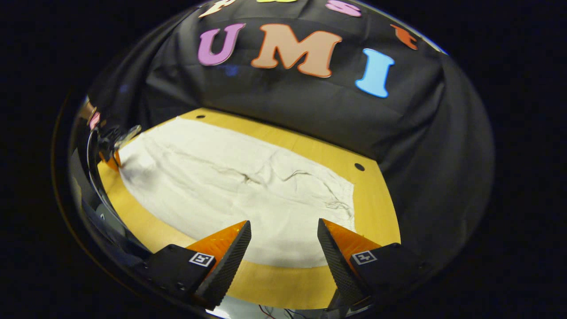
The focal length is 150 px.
How far away does pixel (324,122) sit from the point where this was shot? (in centimetres) Return JSON.
=> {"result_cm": 65}
Pixel (226,126) closer than pixel (312,266)? Return JSON.
=> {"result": false}
What's the z-distance of pixel (348,86) from the camera? (in centimetres) Return JSON.
=> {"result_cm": 51}
Distance from pixel (226,126) to pixel (348,86)? (in centimetres) Return JSON.
=> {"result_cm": 60}
distance from camera to pixel (204,126)? (in centimetres) Return JSON.
=> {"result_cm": 56}
